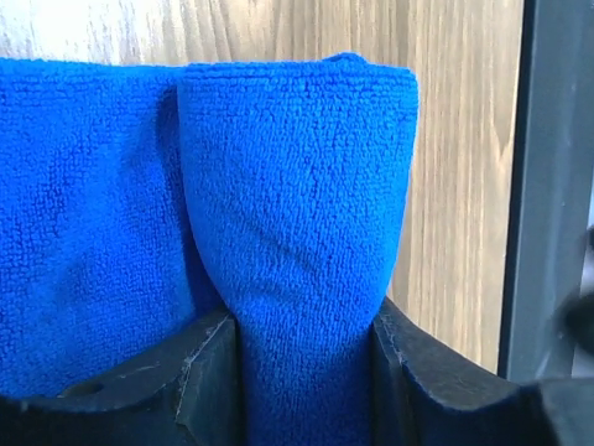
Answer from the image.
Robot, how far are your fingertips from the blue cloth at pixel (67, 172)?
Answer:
2.9 in
